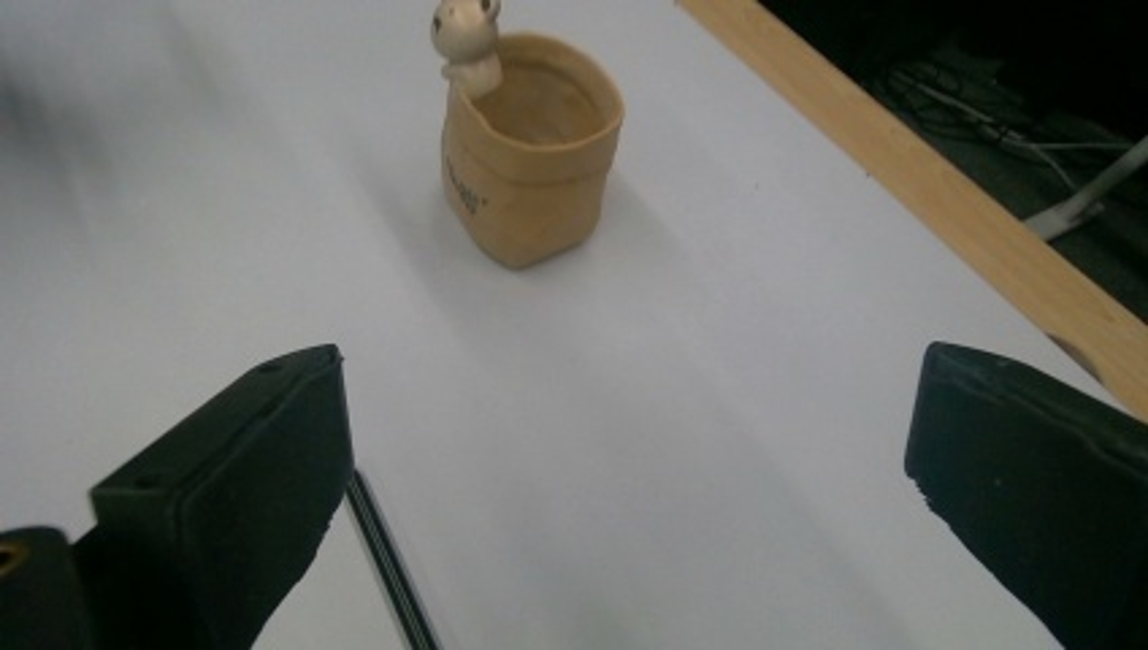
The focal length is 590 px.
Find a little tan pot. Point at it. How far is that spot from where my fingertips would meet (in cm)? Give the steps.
Where the fingertips would meet: at (619, 359), depth ≈ 11.2 cm
Little tan pot: at (529, 207), depth ≈ 25.5 cm
Forward = object depth − fingertip depth = 25.5 − 11.2 = 14.3 cm
Right of the fingertips ≈ -2.8 cm
Down from the fingertips ≈ -5.7 cm
Total distance = √(forward² + right² + down²) = √(14.3² + (-2.8)² + (-5.7)²) = 15.6 cm
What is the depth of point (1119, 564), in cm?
6.1
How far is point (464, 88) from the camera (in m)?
0.238
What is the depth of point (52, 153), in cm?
28.3
